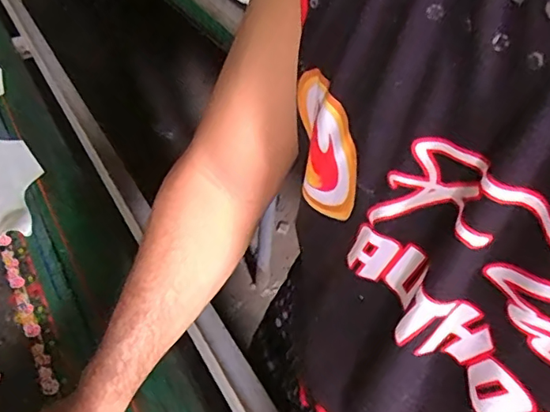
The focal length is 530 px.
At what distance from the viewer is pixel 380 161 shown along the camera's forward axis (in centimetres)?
25.2

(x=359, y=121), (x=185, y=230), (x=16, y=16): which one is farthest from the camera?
(x=16, y=16)

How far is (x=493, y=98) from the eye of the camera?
200 millimetres

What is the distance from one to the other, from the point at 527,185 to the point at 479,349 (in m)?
0.089

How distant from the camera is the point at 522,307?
0.214 metres

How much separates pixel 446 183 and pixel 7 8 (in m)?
1.324

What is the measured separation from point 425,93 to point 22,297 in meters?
0.546

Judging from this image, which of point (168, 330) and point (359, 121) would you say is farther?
point (168, 330)

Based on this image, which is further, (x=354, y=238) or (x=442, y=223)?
(x=354, y=238)

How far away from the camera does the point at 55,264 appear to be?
25.25 inches

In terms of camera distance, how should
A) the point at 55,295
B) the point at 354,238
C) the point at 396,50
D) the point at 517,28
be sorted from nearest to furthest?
the point at 517,28 < the point at 396,50 < the point at 354,238 < the point at 55,295

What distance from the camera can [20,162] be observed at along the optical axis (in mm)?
791

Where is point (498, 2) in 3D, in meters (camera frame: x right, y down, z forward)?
(0.077, -0.071, 0.188)

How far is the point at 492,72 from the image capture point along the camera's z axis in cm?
19.7

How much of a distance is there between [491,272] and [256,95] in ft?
0.649

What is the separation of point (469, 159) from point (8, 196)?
0.689m

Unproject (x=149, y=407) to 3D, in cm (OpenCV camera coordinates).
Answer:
(-12.4, 19.9, 51.3)

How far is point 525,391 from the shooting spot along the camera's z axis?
0.737 feet

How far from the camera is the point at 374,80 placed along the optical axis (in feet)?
0.778

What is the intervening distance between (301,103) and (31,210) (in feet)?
1.680

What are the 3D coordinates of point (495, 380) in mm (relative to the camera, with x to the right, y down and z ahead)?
(94, 75, 235)

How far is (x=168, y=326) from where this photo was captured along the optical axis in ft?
1.518

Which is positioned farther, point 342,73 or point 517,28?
point 342,73
